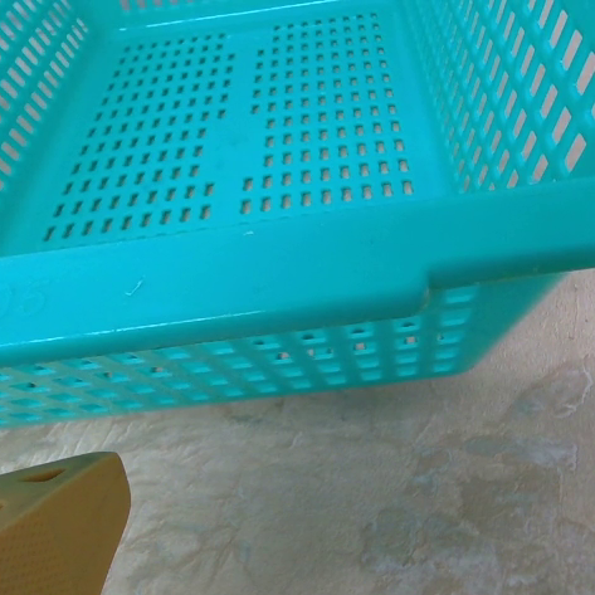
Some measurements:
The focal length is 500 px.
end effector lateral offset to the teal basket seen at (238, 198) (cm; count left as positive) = 6.2
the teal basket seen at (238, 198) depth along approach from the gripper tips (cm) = 15.1
